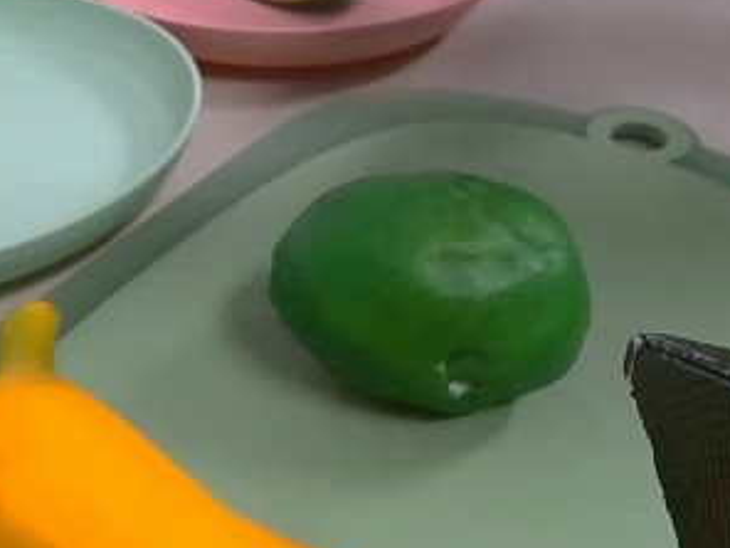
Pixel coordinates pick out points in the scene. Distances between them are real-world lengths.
How far is the spot at pixel <131, 462> from the spot at pixel <247, 398>? -> 0.063 metres
Tell me the distance from the camera to the spot at pixel <277, 117>. -> 0.352 metres
depth of the spot at pixel <131, 462> -> 0.172 metres
Checking: how far is the spot at pixel <630, 191> from my camera right now? -> 0.320 metres
The spot at pixel <474, 77> is less than 0.2 metres from camera, true? Answer yes or no. -> No
As seen in the photo, which lies farther from the camera: the spot at pixel <617, 206> or the spot at pixel <247, 398>? -> The spot at pixel <617, 206>
Could you check if the spot at pixel <166, 386> is closer to the camera than 0.1 metres? Answer yes or no. -> No
